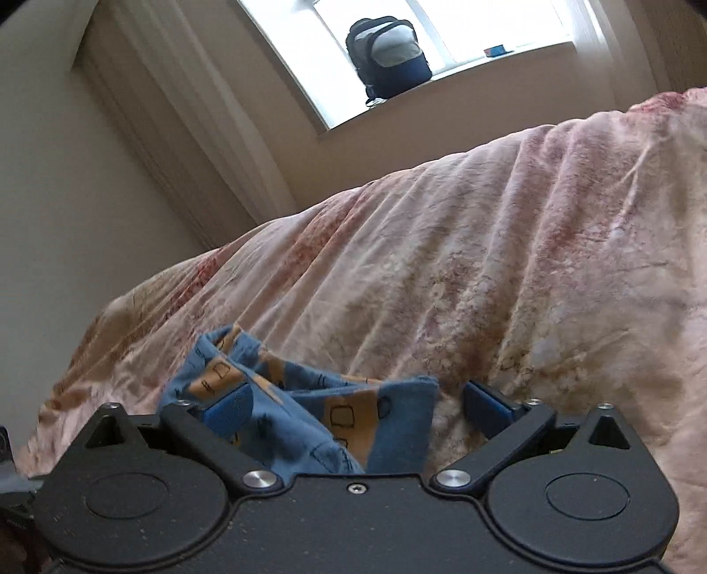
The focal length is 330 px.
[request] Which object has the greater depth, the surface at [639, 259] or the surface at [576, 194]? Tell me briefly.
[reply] The surface at [576, 194].
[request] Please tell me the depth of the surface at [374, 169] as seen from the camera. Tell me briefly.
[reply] Depth: 154.9 centimeters.
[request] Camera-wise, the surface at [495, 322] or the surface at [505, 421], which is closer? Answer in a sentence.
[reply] The surface at [505, 421] sits closer.
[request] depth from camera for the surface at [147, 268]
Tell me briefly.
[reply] Around 200.8 centimeters.
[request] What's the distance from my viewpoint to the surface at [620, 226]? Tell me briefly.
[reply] 13.3 centimeters.
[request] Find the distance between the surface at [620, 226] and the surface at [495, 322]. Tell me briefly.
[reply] Around 9.3 centimeters, point to point.
